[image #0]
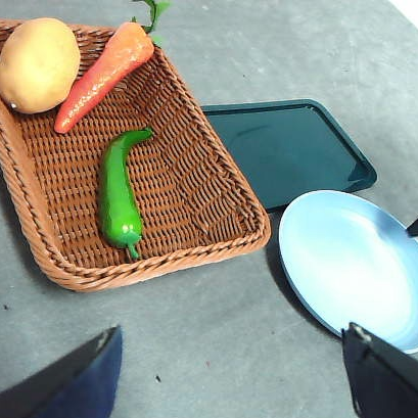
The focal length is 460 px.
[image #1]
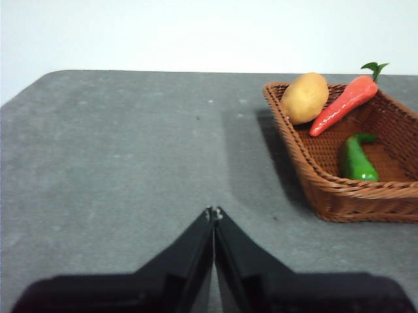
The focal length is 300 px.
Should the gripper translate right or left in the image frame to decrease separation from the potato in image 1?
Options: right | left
right
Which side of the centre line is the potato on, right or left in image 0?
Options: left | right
left
